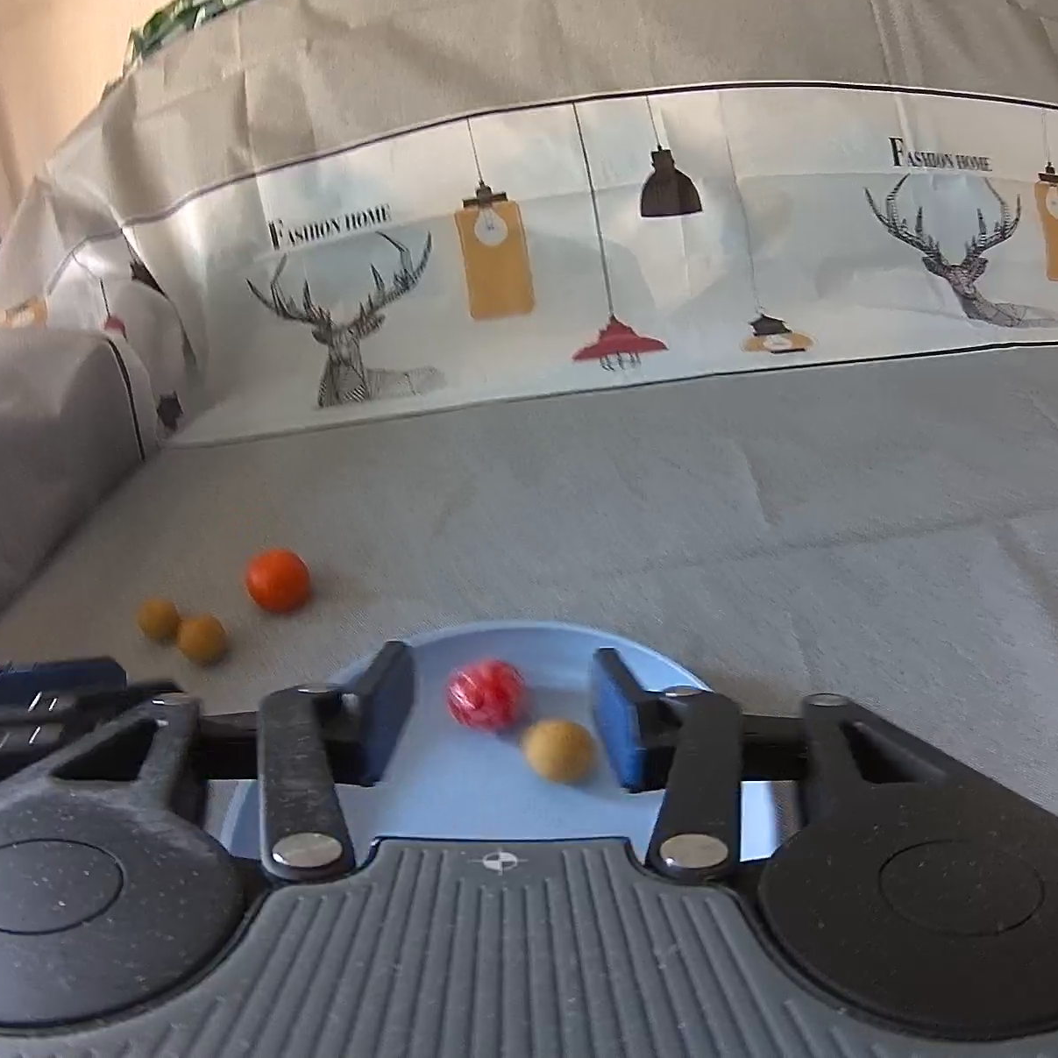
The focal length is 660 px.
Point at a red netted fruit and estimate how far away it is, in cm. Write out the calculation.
Location: (484, 693)
Endpoints: (480, 730), (490, 659)
Apparent size = √((490 - 480)² + (730 - 659)²) = 72 px
Physical size ≈ 3.0 cm
Distance = focal length × physical size / apparent size = 660 × 3.0 / 72 = 27.5 cm
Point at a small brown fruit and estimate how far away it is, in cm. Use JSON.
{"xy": [557, 750], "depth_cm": 23.1}
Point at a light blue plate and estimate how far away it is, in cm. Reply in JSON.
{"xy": [508, 636], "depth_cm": 27.9}
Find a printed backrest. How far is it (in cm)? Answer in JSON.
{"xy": [596, 268], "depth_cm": 55.9}
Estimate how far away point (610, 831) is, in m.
0.22
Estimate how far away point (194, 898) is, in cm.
4.7
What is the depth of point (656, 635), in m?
0.30
